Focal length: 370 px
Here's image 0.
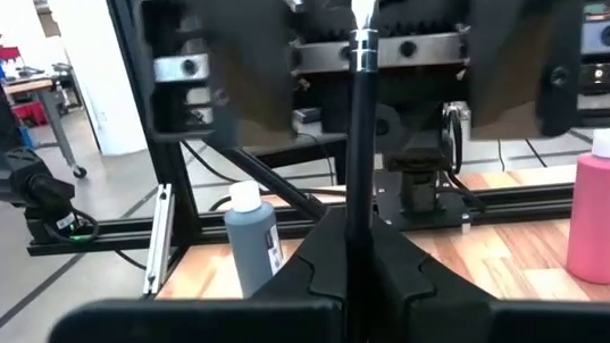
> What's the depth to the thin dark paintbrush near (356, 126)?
86 millimetres
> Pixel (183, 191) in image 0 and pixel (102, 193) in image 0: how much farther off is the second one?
2630 millimetres
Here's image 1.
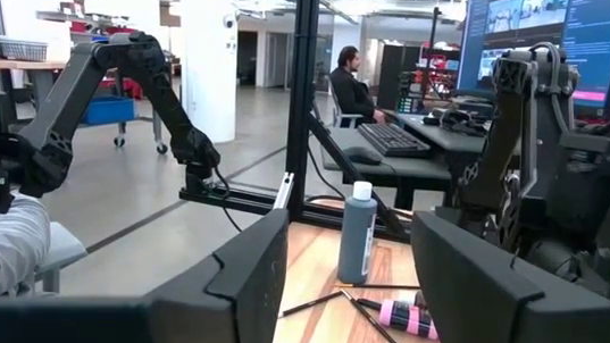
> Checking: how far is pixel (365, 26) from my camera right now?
4989 millimetres
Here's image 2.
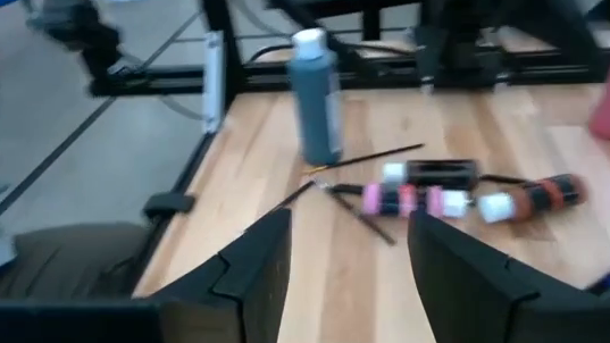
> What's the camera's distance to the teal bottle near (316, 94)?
394 millimetres
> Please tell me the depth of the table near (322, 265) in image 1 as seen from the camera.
639 millimetres
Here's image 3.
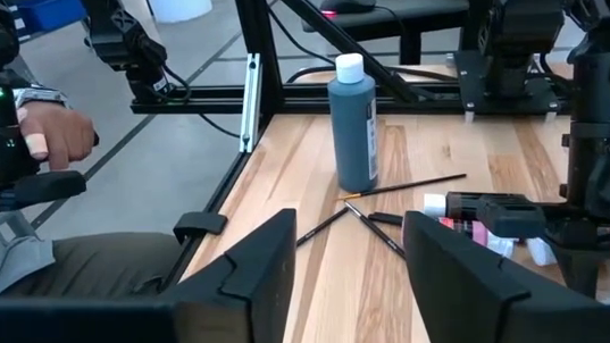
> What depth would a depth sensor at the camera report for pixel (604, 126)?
239 millimetres
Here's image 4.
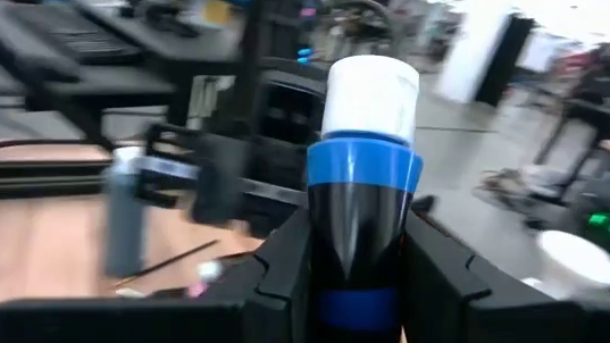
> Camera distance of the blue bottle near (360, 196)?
87 millimetres
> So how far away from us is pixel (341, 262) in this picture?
86 millimetres
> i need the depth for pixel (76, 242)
483 millimetres
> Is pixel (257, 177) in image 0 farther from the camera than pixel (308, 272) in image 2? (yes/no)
yes
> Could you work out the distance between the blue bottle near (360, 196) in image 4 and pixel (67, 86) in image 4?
816 millimetres
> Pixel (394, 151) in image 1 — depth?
1111 millimetres
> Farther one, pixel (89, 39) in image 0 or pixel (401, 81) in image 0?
pixel (89, 39) in image 0
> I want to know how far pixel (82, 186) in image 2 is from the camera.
1790 millimetres
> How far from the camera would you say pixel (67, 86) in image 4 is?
727 millimetres
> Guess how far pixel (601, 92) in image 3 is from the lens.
238 millimetres
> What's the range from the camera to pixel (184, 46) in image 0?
148 millimetres
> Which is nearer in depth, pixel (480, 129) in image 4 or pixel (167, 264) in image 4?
pixel (167, 264) in image 4
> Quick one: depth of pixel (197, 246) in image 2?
395 millimetres
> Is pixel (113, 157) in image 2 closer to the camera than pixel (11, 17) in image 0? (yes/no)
yes
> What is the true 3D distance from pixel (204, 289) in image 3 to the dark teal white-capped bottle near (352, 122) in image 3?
335 millimetres
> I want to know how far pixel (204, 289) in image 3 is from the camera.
62 millimetres
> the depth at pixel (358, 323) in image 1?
501 millimetres
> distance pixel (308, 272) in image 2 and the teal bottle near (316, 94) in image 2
183 millimetres
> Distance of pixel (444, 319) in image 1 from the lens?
85 millimetres
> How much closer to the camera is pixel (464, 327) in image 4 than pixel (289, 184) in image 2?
387 millimetres
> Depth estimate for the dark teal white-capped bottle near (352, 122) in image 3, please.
383 millimetres
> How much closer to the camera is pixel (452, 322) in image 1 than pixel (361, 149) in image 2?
398 millimetres
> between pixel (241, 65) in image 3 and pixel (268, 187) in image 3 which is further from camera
pixel (241, 65) in image 3
